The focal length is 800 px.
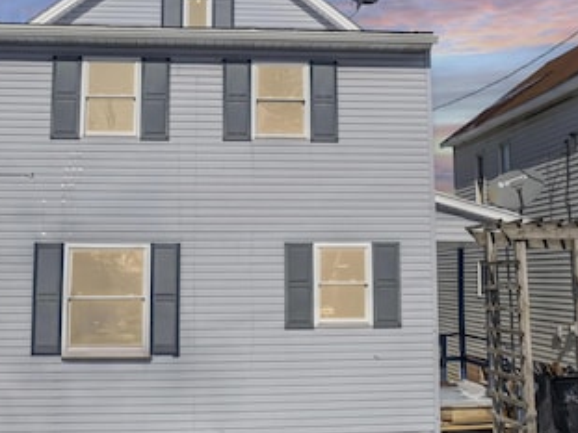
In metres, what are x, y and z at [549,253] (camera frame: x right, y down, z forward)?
(5.90, 0.82, 18.52)

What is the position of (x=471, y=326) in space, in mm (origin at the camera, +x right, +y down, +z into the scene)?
(5052, 3016, 22801)

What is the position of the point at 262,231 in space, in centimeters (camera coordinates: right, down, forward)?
(-41, 22, 1261)

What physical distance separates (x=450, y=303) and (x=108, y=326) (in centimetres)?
1409

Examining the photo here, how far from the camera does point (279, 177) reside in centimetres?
1272

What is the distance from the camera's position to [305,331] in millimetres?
12540

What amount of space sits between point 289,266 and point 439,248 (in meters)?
12.2

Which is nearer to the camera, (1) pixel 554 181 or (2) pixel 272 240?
(2) pixel 272 240

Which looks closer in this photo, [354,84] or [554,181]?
[354,84]

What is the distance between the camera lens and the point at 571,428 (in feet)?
41.0

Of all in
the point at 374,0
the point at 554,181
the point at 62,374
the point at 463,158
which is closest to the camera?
the point at 62,374

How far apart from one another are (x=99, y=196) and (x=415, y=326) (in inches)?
209

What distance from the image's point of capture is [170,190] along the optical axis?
41.0 ft

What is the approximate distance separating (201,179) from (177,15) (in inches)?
125

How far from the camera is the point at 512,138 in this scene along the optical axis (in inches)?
837

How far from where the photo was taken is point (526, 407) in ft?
40.9

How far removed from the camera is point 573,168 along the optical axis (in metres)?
17.7

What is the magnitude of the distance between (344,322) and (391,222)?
174 centimetres

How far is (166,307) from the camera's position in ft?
40.3

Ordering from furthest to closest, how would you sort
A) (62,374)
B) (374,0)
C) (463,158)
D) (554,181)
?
(463,158)
(554,181)
(374,0)
(62,374)

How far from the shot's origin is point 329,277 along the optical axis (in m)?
12.7

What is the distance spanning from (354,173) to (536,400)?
463 cm
